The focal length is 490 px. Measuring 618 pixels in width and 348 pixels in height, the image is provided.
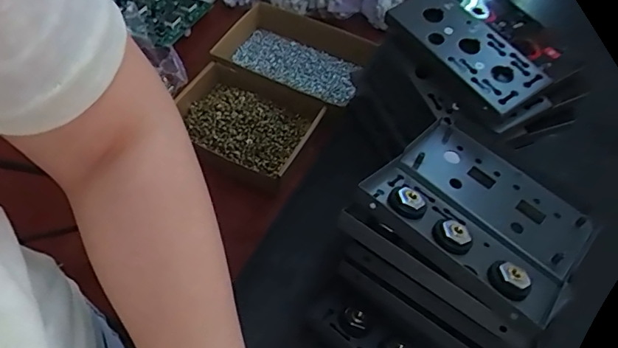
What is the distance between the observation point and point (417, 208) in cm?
37.9

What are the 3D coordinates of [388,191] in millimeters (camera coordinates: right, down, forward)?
(65, 14, 399)

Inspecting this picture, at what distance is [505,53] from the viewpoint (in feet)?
1.525

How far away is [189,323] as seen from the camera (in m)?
0.261

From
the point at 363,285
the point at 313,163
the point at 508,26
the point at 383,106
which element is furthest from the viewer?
the point at 313,163

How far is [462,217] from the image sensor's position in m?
0.398

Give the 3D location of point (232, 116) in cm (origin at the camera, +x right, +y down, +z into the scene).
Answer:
(-9.5, -7.2, 61.1)

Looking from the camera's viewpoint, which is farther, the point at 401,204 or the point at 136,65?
the point at 401,204

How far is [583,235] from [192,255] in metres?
0.322

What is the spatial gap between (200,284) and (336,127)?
38.9cm

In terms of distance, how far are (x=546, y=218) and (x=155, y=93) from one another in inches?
12.92

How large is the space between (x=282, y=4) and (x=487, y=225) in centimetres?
51.0

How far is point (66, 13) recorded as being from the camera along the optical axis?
19.8cm

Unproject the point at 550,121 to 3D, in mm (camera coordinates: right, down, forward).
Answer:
(238, -52, 481)

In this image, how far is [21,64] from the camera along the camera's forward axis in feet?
0.617

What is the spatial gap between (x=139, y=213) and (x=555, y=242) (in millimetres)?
325

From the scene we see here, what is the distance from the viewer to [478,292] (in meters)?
0.334

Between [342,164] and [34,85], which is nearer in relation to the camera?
[34,85]

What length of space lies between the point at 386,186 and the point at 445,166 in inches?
2.46

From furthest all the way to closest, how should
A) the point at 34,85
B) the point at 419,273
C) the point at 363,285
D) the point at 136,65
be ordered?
the point at 363,285, the point at 419,273, the point at 136,65, the point at 34,85

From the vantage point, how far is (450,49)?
47.1 cm

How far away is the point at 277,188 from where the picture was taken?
1.817 ft

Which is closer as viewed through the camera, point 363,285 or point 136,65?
point 136,65
